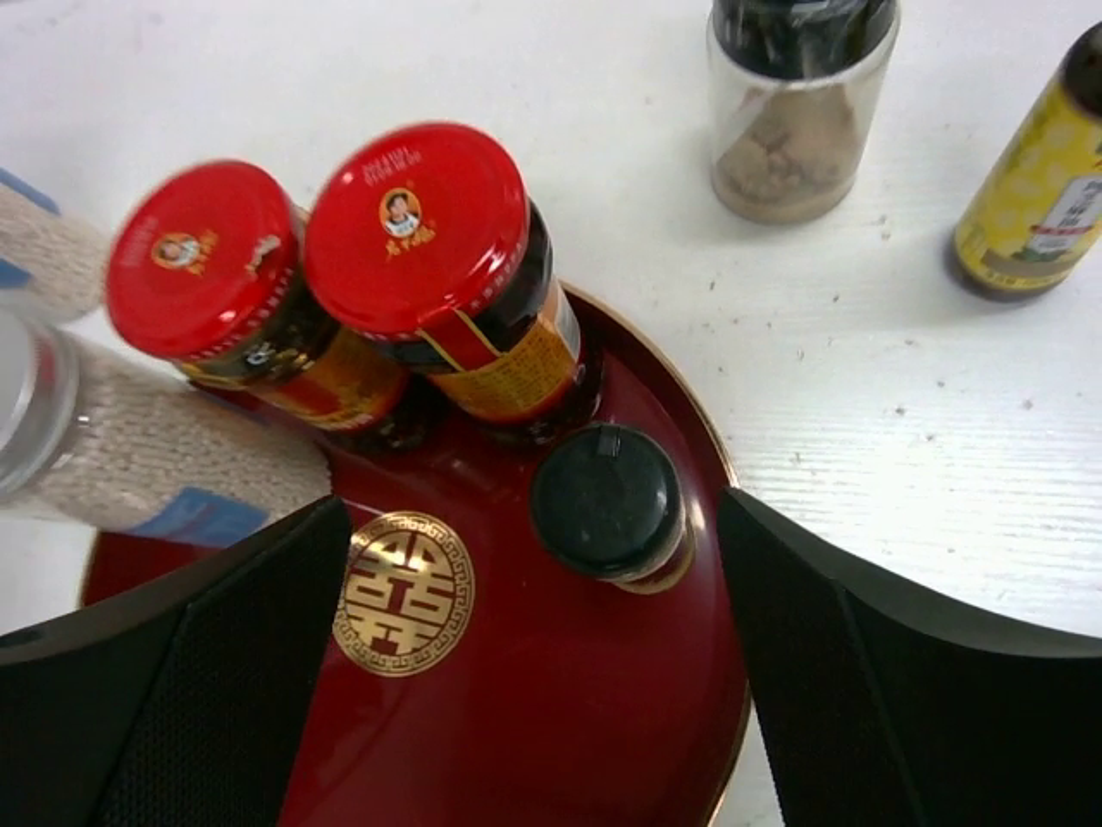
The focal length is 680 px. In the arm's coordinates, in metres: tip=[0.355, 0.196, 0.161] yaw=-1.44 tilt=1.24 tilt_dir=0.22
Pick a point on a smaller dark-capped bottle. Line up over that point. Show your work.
Smaller dark-capped bottle: at (606, 503)
Spot straight below the gripper: (566, 532)
Offset right in the picture: about 0.011 m
Offset up in the picture: about 0.007 m
Picture right, in the arm's axes = (cos(yaw), sin(yaw)) = (cos(-1.44), sin(-1.44)) = (0.130, -0.991)
Picture up, in the arm's axes = (-sin(yaw), cos(yaw)) = (0.991, 0.130)
Move = offset right * picture right + offset up * picture up = 0.011 * (0.130, -0.991) + 0.007 * (0.991, 0.130) = (0.008, -0.010) m
Goal = tip + move = (0.355, 0.196) + (0.008, -0.010) = (0.363, 0.186) m
Distance to move = sqrt(0.008^2 + (-0.010)^2) = 0.013 m
Lined up to begin with (within 0.02 m)? 0.013 < 0.02, so yes
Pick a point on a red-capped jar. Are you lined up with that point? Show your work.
Red-capped jar: at (426, 233)
Spot straight below the gripper: (566, 532)
Offset right in the picture: about -0.028 m
Offset up in the picture: about 0.076 m
Picture right, in the arm's axes = (cos(yaw), sin(yaw)) = (cos(-1.44), sin(-1.44)) = (0.130, -0.991)
Picture up, in the arm's axes = (-sin(yaw), cos(yaw)) = (0.991, 0.130)
Move = offset right * picture right + offset up * picture up = -0.028 * (0.130, -0.991) + 0.076 * (0.991, 0.130) = (0.072, 0.038) m
Goal = tip + move = (0.355, 0.196) + (0.072, 0.038) = (0.427, 0.234) m
Distance to move = sqrt(0.072^2 + 0.038^2) = 0.081 m
Lined up (within 0.02 m)? 0.081 >= 0.02, so no
